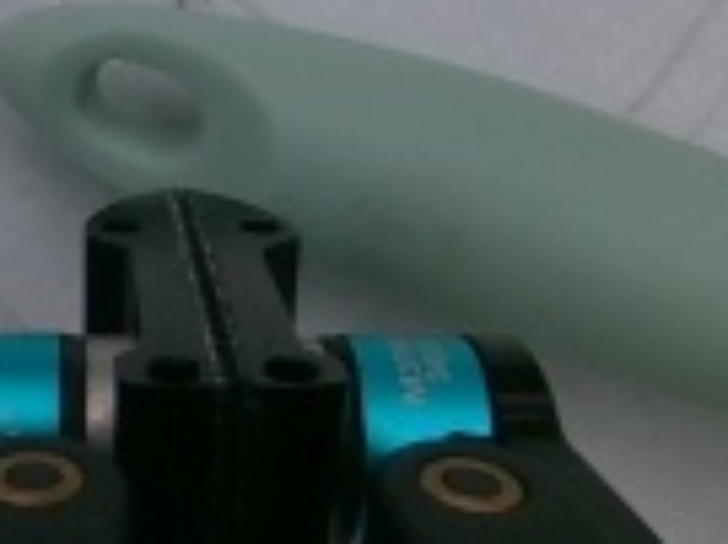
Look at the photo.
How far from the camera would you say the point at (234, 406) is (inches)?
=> 2.9 in.
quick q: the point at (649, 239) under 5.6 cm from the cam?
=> No.
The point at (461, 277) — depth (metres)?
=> 0.107 m.
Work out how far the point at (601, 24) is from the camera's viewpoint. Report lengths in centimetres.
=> 13.9 cm.
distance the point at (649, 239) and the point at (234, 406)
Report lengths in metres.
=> 0.055 m.
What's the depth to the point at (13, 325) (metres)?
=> 0.129 m.
